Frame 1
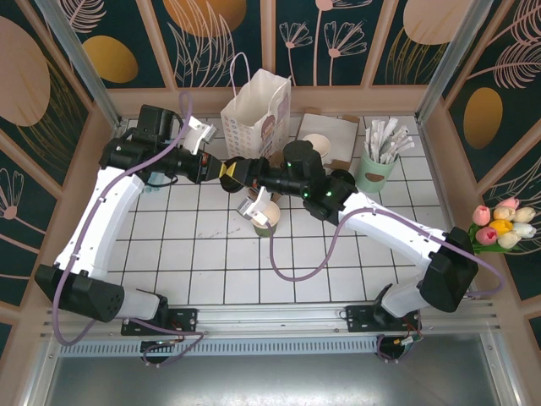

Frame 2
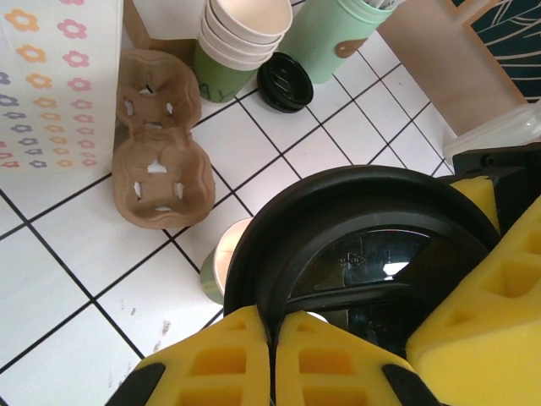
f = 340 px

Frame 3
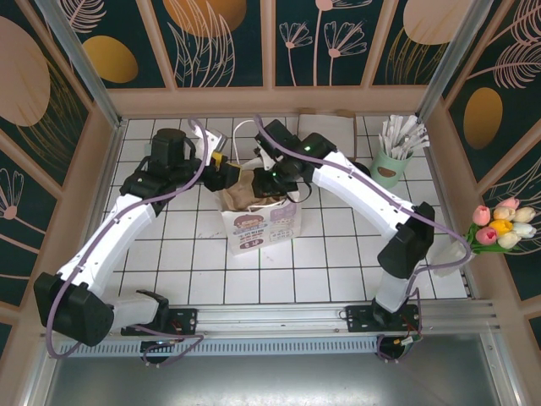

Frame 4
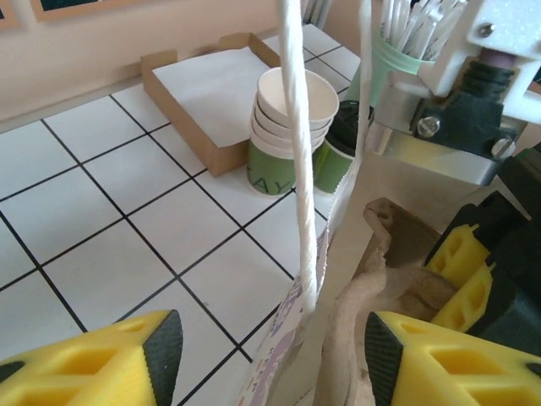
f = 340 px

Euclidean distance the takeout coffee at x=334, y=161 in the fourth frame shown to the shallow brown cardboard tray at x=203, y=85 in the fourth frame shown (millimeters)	242
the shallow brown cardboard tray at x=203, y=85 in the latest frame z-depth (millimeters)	509
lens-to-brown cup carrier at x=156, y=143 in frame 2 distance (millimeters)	373
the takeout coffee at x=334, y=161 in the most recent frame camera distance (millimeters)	414
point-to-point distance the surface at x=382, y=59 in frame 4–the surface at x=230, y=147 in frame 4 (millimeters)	252
